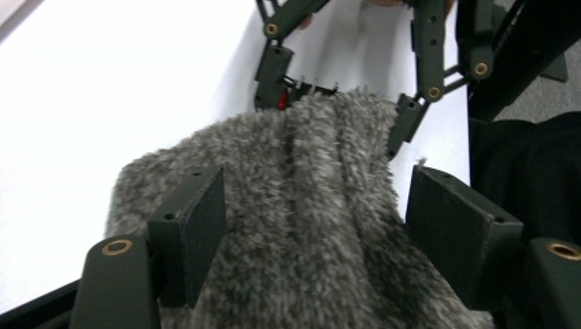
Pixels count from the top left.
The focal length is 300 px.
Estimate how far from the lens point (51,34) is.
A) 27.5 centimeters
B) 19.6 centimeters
B
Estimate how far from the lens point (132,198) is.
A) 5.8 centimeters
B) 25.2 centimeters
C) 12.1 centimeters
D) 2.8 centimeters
C
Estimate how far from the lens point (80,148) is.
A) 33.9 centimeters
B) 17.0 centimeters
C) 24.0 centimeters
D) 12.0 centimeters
B
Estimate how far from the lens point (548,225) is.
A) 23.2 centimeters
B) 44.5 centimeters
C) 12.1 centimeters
A
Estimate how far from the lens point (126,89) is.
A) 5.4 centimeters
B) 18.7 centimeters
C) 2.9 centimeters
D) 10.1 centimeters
B
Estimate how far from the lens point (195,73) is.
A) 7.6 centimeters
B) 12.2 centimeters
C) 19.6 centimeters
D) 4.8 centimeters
C
